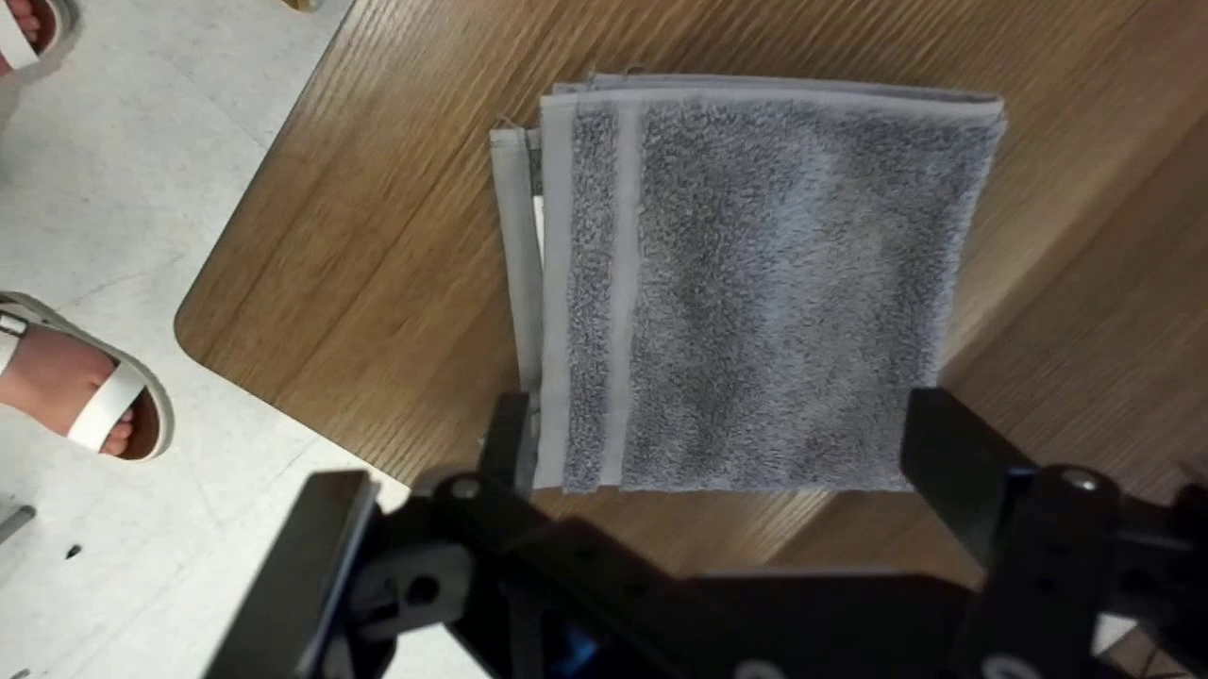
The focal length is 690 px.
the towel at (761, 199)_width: 164 mm
